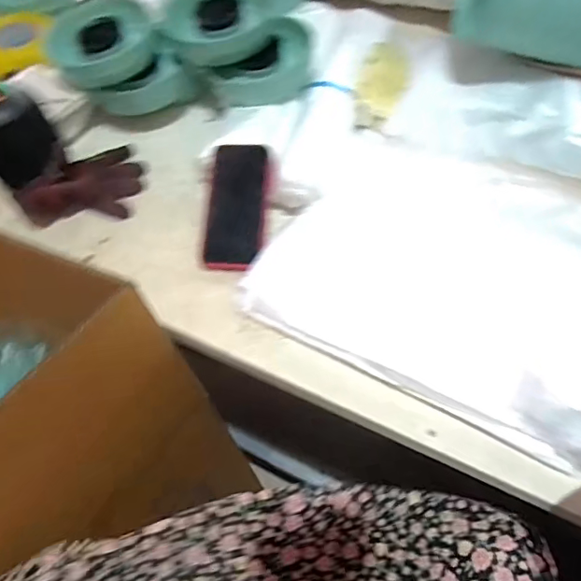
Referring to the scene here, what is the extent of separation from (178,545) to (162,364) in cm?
19.1

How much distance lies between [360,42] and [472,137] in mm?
261

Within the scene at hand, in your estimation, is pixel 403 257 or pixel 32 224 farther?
pixel 32 224

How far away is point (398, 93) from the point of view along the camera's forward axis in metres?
0.730

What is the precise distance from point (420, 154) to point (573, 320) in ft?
0.897

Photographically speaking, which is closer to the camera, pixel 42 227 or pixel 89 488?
pixel 89 488

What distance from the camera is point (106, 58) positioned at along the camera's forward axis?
0.730 metres

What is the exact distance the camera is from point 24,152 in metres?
0.687

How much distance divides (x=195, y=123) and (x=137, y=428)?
0.455m

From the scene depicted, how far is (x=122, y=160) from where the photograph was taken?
0.764 m

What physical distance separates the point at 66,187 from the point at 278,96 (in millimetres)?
318

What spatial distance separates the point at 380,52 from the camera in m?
0.786

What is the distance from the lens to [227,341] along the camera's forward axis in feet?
1.919

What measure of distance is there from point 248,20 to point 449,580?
2.402ft

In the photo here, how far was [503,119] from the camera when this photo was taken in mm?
675

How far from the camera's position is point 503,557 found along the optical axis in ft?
1.502

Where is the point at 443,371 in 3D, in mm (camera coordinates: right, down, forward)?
(159, 84, 547)

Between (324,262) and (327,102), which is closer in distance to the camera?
(324,262)

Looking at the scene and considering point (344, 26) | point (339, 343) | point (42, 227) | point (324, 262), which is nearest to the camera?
point (339, 343)

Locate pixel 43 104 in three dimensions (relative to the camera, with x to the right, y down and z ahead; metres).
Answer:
(-0.344, -0.260, 0.731)

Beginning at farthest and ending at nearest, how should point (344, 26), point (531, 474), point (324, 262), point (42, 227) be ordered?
1. point (344, 26)
2. point (42, 227)
3. point (324, 262)
4. point (531, 474)

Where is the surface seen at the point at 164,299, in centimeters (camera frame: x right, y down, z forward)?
(-14.8, 1.0, 61.6)

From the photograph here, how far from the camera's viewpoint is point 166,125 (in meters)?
0.796
